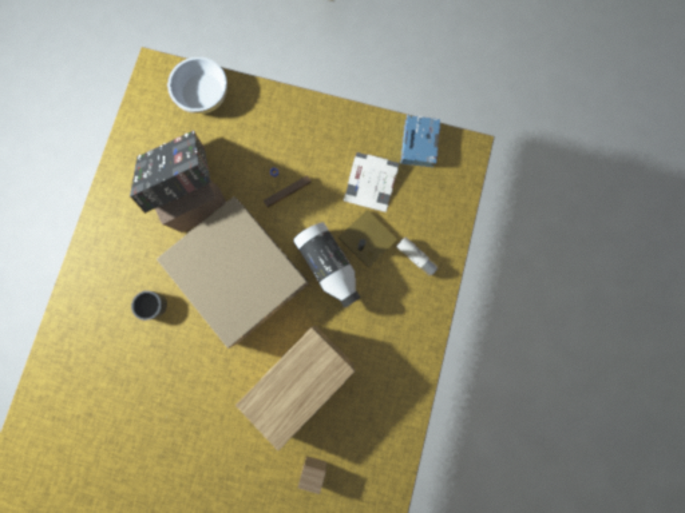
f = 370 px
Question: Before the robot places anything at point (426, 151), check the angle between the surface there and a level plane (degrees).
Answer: 0

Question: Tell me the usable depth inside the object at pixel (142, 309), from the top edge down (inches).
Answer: 0.8

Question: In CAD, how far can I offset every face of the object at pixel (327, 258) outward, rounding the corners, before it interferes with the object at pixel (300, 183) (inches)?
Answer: 3.0

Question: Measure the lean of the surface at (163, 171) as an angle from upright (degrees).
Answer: 49

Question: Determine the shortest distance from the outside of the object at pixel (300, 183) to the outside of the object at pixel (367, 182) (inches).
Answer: 2.3

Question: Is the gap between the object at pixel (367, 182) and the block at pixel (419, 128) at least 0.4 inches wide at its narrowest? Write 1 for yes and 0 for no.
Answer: 0

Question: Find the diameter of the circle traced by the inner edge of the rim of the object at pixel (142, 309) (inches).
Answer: 1.6

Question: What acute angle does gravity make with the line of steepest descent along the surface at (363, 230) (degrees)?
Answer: 90

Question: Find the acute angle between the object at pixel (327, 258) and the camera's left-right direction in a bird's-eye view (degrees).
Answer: 58

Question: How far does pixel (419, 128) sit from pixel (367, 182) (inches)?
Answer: 4.8

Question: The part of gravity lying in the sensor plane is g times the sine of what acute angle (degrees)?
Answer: 7

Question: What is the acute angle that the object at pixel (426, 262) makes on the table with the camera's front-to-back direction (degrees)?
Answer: 47

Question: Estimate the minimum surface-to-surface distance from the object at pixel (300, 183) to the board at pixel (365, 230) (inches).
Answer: 3.8

